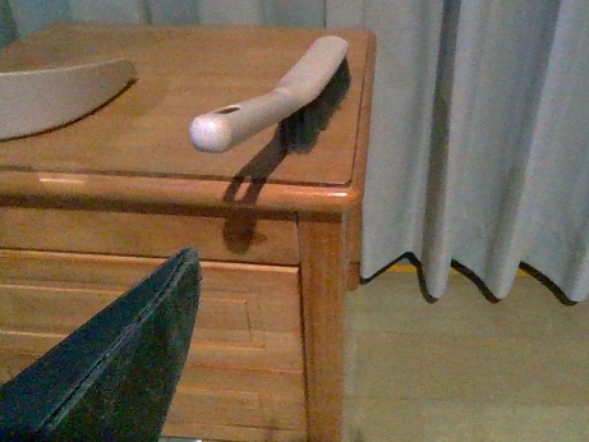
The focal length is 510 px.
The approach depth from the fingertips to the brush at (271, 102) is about 26 cm.
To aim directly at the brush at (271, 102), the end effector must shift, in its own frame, down.
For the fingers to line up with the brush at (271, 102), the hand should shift 7 cm left.
